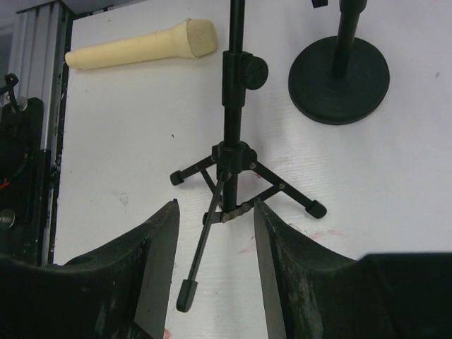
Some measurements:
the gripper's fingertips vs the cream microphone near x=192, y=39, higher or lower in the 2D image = lower
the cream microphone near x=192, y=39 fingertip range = 0.283 m
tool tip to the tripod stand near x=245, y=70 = 0.094 m
